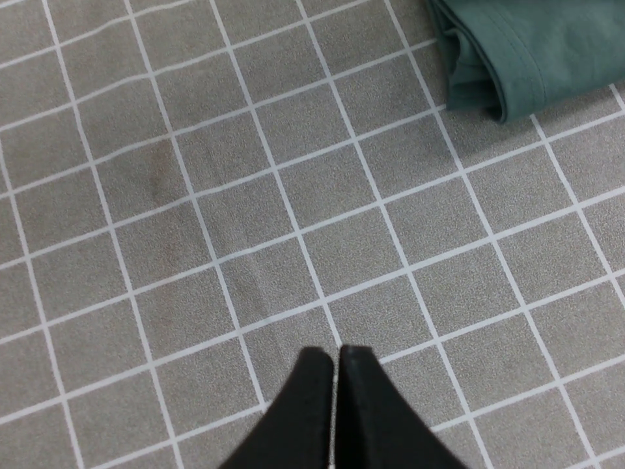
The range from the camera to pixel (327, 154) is 32.4 centimetres.
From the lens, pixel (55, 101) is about 34.3 centimetres away.
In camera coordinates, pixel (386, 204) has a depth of 31.5 centimetres.
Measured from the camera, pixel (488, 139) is 32.0 centimetres away.
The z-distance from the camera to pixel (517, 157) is 31.6 centimetres.
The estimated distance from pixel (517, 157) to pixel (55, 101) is 26.2 centimetres.
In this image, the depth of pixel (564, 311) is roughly 29.7 centimetres.
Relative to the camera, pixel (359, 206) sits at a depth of 31.6 centimetres.
